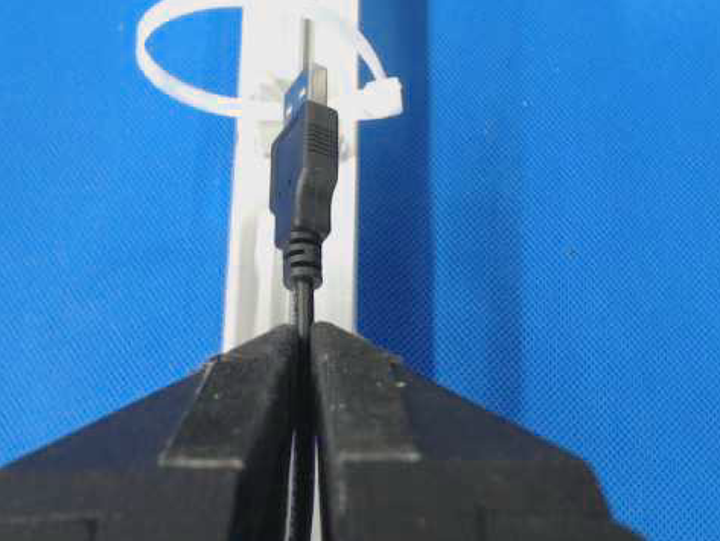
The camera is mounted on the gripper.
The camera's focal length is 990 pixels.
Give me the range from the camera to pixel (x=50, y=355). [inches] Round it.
About 9 inches
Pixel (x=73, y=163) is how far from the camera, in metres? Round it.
About 0.25 metres
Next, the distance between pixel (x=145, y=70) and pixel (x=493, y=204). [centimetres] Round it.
About 10 centimetres
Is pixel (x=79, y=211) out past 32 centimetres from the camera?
Nope
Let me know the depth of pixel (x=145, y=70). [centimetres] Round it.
About 21 centimetres
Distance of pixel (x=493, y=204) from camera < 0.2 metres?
Nope
